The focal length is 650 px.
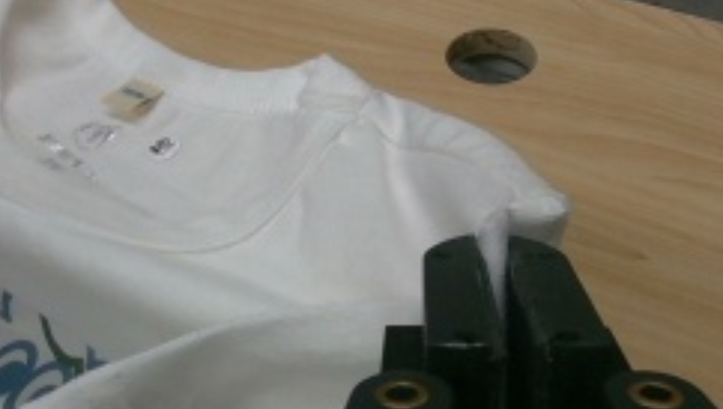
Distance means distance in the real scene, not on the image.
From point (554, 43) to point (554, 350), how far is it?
31.5cm

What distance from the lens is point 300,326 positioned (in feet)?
0.377

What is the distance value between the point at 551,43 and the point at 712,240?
0.489 ft

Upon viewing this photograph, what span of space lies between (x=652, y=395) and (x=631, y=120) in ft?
0.891

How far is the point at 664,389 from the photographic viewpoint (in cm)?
6.8

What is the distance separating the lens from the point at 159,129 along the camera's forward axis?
0.191 metres

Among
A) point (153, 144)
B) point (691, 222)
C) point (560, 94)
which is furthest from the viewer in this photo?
point (560, 94)

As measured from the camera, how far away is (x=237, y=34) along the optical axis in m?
0.390

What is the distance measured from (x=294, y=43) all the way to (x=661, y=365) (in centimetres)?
26.0

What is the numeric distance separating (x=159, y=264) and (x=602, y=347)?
4.17 inches

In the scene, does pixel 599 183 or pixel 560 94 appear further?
pixel 560 94

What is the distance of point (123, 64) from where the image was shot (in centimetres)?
20.8

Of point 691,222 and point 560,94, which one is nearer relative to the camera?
point 691,222

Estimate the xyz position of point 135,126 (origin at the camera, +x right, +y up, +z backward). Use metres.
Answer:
(-0.063, 0.022, -0.193)

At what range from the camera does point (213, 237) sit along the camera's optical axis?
16.3cm

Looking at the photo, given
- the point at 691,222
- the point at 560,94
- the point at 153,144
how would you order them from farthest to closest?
the point at 560,94 → the point at 691,222 → the point at 153,144

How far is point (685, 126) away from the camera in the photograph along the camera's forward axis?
0.306 metres

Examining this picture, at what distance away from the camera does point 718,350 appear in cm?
22.9

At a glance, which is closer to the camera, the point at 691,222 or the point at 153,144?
the point at 153,144

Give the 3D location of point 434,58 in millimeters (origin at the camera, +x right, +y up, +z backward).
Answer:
(41, 80, -358)

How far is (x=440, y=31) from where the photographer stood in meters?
0.374

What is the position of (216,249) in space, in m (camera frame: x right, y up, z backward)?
(-0.034, -0.011, -0.158)
